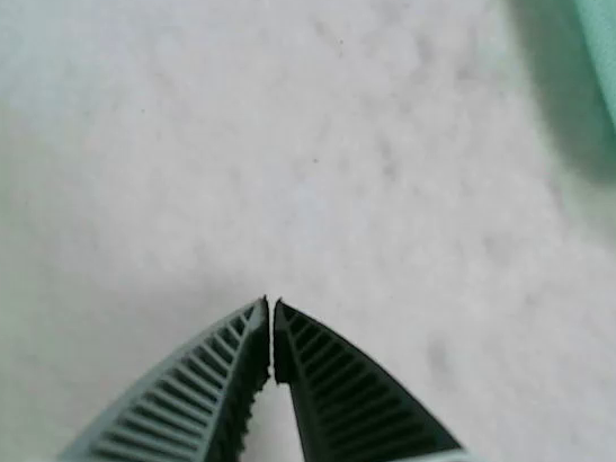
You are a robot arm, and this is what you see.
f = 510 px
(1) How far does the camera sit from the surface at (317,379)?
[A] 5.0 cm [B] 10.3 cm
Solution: B
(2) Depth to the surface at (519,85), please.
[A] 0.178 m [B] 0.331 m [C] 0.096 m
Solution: A
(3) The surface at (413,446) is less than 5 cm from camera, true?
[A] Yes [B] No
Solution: B
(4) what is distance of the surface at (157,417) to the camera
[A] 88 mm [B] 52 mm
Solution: A
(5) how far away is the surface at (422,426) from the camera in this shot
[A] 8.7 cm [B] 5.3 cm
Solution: A
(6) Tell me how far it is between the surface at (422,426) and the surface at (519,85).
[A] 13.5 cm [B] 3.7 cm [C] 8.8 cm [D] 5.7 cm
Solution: A
